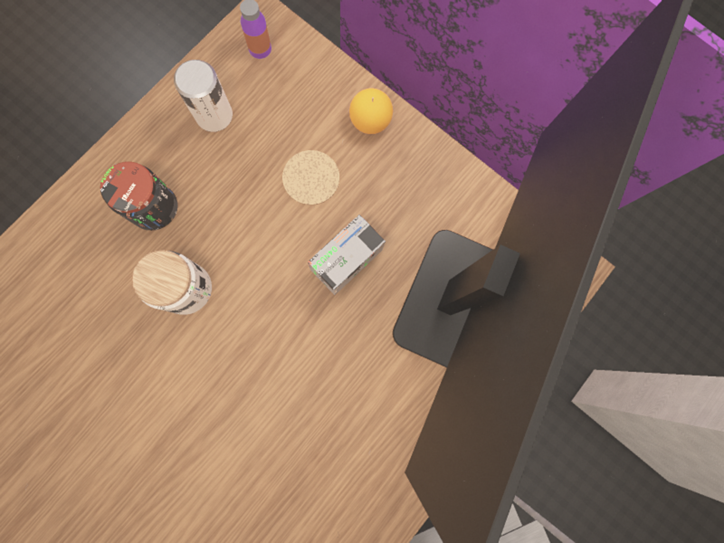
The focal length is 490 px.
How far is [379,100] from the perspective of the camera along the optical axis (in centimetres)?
81.7

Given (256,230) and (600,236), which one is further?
(256,230)

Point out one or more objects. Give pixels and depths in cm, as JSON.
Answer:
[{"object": "jar", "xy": [138, 195], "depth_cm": 72.7}, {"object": "monitor", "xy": [525, 290], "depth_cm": 49.0}, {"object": "bottle", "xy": [254, 30], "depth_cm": 81.9}]

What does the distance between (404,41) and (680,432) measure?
1.170 m

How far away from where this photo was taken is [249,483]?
0.770 m

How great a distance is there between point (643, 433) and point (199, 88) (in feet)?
4.767

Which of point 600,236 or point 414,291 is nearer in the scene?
point 600,236

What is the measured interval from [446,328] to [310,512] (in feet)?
1.200

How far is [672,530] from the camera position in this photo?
1619 millimetres

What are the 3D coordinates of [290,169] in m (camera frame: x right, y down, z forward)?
(-0.127, -0.180, 0.857)

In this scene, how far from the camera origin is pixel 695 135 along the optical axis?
841 millimetres

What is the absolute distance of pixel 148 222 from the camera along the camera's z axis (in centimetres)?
78.2

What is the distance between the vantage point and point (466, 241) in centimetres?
84.3

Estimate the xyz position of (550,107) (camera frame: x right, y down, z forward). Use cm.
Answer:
(40.0, -34.8, 103.0)

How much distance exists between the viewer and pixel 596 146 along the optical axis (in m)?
0.469

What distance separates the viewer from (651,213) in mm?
1808

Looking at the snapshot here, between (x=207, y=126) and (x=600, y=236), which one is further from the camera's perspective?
(x=207, y=126)

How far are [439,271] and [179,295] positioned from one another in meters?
0.418
